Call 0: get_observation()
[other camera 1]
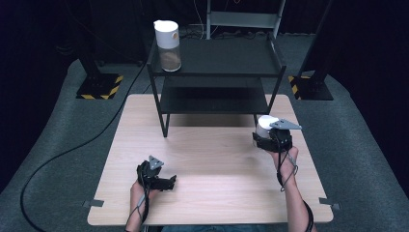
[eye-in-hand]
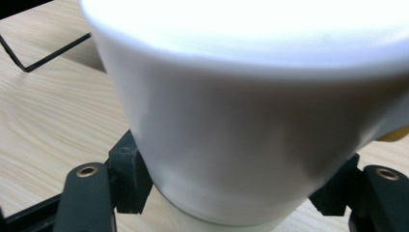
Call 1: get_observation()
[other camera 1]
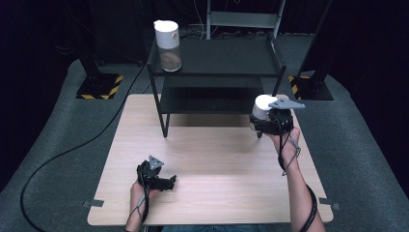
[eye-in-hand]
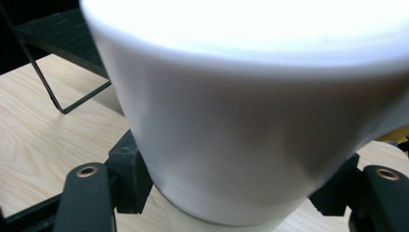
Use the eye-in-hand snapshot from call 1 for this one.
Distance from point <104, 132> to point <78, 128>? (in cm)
4.6 centimeters
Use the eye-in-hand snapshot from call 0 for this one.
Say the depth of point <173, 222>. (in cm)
17.3 centimeters
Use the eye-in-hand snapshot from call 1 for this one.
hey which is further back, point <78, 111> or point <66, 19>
point <78, 111>
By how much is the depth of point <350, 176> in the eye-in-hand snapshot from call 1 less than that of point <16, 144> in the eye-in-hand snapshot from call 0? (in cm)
15.5 centimeters
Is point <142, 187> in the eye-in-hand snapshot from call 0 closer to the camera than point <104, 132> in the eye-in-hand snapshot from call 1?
yes
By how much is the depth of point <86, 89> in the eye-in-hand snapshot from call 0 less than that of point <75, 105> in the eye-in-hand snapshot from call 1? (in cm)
8.9 centimeters
